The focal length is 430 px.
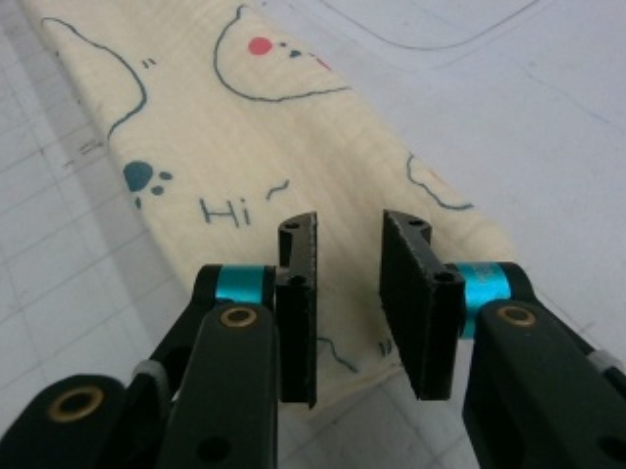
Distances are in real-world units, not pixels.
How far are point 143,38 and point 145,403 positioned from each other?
0.143 meters

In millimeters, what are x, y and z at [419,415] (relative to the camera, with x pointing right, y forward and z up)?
(25, 100, -42)

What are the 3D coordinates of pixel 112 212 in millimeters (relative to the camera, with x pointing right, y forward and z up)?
(-65, 137, 7)

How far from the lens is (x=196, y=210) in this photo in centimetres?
9.8

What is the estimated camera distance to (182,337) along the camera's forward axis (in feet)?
0.228

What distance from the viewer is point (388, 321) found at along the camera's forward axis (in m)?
0.088

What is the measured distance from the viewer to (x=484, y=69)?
0.151m

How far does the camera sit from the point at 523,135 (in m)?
0.135

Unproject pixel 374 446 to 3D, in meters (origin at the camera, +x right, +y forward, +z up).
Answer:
(0.014, 0.097, -0.049)

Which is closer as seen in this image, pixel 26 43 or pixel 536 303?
pixel 536 303

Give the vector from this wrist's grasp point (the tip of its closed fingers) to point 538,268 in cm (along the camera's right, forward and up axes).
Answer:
(5.3, 0.1, -0.3)

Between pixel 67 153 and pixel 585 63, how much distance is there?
7.32 inches

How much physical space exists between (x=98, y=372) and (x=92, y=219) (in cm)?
5.0

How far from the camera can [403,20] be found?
168 millimetres

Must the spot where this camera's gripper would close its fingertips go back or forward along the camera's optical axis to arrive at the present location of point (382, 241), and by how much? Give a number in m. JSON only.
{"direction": "back", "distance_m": 0.021}

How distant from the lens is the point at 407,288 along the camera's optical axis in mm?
77

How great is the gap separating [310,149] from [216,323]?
0.186 ft

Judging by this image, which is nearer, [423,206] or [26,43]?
[423,206]

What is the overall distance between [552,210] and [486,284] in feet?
0.208

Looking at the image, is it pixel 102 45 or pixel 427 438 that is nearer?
pixel 427 438

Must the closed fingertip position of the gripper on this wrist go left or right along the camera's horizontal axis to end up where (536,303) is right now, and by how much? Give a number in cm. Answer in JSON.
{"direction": "right", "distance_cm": 3.1}

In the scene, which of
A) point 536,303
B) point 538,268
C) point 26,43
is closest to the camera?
point 536,303

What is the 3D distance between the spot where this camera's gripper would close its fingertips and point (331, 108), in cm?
4.2

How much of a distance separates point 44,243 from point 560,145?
0.543 feet

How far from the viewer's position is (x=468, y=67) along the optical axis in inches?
5.99

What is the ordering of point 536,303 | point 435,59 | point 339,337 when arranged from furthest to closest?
point 435,59, point 339,337, point 536,303

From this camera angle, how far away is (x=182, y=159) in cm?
11.3
